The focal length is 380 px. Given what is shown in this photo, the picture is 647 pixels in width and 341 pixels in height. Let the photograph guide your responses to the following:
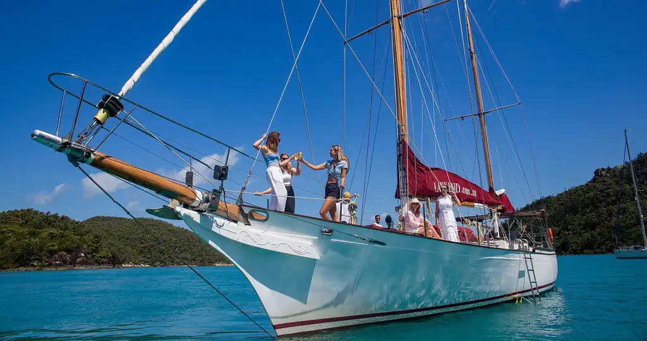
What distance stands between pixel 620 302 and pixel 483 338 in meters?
8.77

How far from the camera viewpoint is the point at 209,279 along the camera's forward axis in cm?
4362

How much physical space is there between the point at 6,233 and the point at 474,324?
80.1 metres

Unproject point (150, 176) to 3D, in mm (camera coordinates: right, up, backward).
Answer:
(-2710, -99, -5957)

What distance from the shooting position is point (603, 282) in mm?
21812

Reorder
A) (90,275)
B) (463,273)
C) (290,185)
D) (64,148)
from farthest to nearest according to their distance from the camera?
1. (90,275)
2. (463,273)
3. (290,185)
4. (64,148)

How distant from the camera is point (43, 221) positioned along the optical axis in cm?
7456

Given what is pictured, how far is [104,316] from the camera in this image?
45.0 ft

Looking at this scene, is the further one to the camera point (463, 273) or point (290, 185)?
point (463, 273)

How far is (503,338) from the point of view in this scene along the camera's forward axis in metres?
7.43

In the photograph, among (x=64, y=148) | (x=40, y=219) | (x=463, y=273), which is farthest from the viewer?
(x=40, y=219)

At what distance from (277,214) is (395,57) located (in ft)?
22.8

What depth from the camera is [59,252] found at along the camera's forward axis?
69.0 metres

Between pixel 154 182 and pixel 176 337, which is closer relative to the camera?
pixel 154 182

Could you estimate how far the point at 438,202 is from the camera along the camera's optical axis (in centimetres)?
1008

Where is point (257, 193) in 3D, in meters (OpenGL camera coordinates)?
(-1.25, -0.44, -7.20)

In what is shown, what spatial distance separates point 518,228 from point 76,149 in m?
16.0

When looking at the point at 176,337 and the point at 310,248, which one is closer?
the point at 310,248

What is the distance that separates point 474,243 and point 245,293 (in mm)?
17103

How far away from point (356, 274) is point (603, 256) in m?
85.0

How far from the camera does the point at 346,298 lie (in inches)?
293

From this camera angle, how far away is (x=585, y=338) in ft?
24.2

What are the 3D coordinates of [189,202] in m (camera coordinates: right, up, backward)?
(-2.24, -0.53, -6.37)
